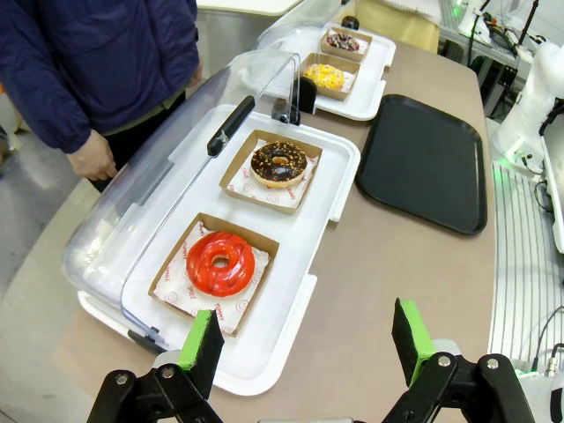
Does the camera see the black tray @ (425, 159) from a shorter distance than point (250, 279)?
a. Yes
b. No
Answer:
b
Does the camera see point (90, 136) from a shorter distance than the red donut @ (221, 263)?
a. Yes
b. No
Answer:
b
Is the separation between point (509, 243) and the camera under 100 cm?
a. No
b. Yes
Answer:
b
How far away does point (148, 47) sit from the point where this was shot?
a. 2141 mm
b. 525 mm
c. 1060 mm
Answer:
b
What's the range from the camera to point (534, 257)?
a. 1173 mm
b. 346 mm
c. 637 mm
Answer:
c
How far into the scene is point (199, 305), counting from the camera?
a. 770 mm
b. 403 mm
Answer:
b
